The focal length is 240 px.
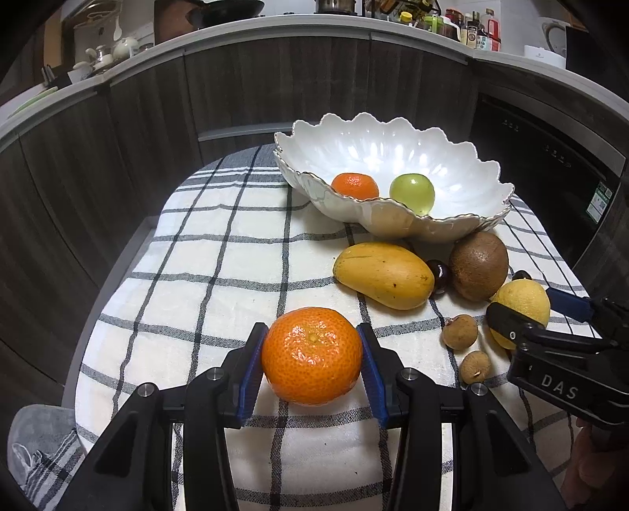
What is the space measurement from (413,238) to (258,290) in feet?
0.435

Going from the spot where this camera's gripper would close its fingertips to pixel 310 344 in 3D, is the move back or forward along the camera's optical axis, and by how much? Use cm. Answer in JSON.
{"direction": "back", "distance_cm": 4.0}

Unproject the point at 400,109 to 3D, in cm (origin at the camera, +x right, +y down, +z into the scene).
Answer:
(29.4, -52.3, 64.3)

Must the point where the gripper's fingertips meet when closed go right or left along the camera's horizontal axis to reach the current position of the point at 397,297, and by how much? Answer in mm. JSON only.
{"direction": "right", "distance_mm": 58}

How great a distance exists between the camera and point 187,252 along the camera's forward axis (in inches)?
8.37

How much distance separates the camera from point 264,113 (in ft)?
2.181

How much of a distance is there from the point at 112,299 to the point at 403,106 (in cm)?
88.1

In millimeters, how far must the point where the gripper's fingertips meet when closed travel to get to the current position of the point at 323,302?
48

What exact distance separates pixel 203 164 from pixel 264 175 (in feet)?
2.055

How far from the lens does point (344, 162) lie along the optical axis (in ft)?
1.060

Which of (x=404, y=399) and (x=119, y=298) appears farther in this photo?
(x=119, y=298)

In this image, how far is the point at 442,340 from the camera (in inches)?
5.96

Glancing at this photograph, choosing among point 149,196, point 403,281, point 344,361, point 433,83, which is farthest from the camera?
point 149,196

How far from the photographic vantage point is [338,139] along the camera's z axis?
0.321 meters

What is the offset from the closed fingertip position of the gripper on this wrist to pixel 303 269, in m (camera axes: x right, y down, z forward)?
(-0.006, -0.032, 0.069)

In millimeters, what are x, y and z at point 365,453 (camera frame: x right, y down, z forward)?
(30, 103, 102)

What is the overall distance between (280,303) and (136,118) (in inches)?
37.23

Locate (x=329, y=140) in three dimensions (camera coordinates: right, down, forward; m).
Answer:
(0.025, -0.182, 0.314)

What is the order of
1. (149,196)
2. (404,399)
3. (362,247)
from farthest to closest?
1. (149,196)
2. (362,247)
3. (404,399)

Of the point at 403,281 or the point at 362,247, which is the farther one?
the point at 362,247

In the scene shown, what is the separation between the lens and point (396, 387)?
0.229 ft

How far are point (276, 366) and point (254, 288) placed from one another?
0.103 metres

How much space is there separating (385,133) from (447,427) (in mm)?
384

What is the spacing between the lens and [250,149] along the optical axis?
398 mm

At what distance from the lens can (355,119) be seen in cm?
32.6

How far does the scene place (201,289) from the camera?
0.183 meters

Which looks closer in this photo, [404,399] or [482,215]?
[404,399]
